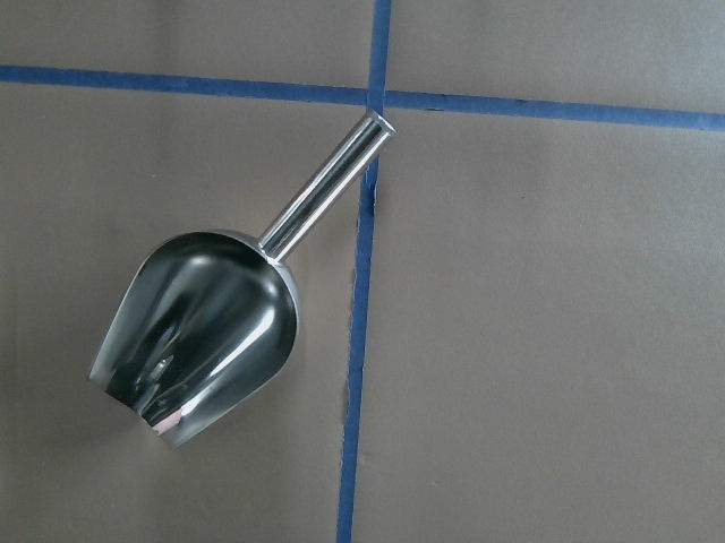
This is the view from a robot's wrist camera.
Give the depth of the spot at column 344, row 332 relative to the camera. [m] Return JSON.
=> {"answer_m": 0.335}
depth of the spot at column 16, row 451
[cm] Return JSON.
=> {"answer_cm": 34.5}
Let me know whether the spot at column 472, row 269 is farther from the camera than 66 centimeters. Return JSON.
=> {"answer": false}
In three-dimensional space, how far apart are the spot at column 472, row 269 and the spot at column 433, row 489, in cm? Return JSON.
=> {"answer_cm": 14.8}
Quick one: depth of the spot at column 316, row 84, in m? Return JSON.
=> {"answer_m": 0.319}
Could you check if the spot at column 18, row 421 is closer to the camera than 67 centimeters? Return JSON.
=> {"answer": true}
